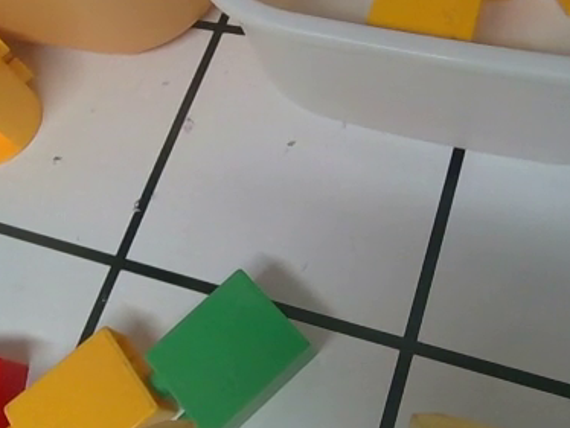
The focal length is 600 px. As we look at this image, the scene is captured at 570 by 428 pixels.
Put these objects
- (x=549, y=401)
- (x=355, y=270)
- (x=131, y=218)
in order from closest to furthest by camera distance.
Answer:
(x=549, y=401) → (x=355, y=270) → (x=131, y=218)

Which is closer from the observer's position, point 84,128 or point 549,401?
point 549,401

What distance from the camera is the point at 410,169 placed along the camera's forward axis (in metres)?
0.20

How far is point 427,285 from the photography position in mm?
181

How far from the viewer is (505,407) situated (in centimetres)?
16.4

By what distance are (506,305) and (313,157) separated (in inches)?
3.08

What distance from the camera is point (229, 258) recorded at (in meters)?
0.20

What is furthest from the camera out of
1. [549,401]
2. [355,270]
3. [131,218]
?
[131,218]

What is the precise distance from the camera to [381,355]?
0.575 ft

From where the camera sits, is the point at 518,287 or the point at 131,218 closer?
the point at 518,287

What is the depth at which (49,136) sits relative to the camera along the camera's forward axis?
23.1 cm

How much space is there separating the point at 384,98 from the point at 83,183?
0.11m

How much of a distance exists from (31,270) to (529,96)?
0.17 m

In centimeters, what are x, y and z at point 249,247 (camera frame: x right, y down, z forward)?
(-1.2, 1.1, 19.7)

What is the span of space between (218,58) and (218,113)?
25mm

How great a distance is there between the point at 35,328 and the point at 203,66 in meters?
0.11

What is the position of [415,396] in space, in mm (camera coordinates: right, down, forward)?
(37, 52, 169)

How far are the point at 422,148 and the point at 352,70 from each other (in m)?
0.05

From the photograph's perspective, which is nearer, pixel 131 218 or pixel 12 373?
pixel 12 373

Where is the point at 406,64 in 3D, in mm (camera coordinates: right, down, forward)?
(29, -36, 146)

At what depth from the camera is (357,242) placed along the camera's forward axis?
191mm

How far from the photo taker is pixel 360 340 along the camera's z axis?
17.8 cm

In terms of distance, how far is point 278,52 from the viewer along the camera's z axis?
0.559ft
